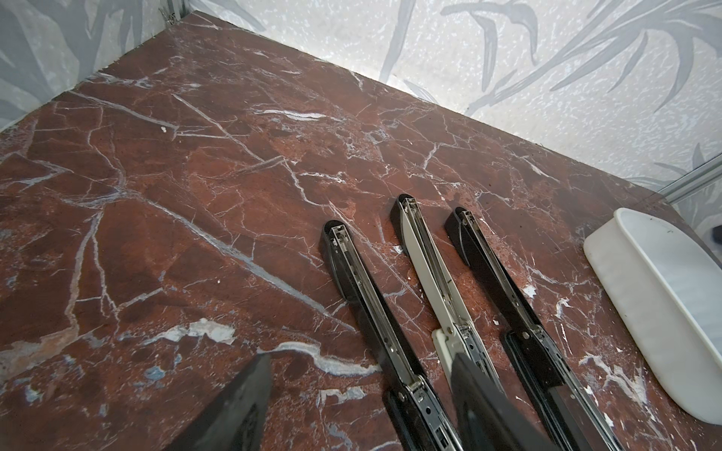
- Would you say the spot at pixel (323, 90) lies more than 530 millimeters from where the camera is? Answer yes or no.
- no
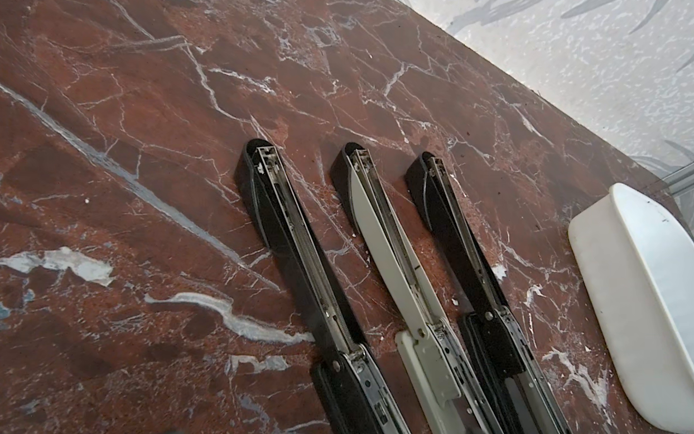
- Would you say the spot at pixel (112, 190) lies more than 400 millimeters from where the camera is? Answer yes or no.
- no
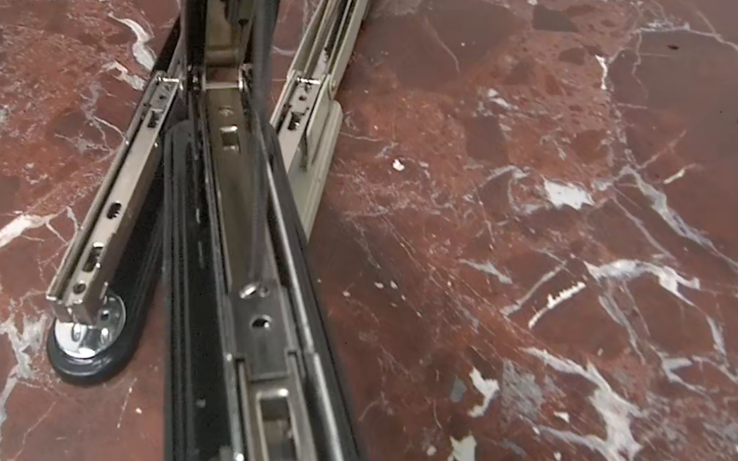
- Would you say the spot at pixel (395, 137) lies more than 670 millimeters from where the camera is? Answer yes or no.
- no
